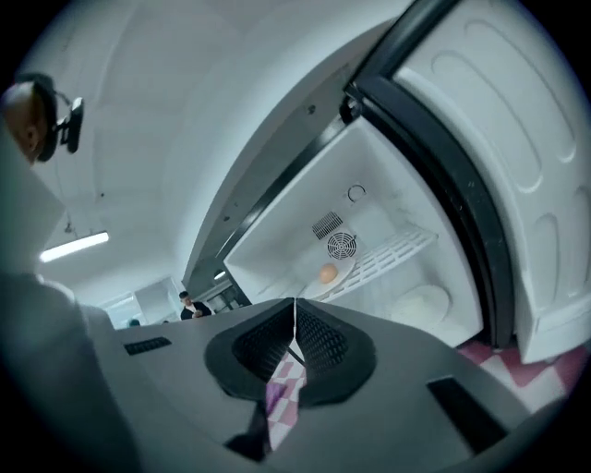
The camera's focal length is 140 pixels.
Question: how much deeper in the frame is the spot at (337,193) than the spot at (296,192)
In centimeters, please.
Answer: 14.2 cm

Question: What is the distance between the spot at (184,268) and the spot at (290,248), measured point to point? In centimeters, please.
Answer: 305.3 cm

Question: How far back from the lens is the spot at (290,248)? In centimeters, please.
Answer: 46.5 cm

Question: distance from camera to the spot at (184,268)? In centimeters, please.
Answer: 238.6 cm

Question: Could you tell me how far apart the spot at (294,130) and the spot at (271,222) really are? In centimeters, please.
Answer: 290.0 cm

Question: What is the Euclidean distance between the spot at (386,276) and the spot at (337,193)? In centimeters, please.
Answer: 27.9 cm

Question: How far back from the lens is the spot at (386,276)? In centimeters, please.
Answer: 35.8 cm

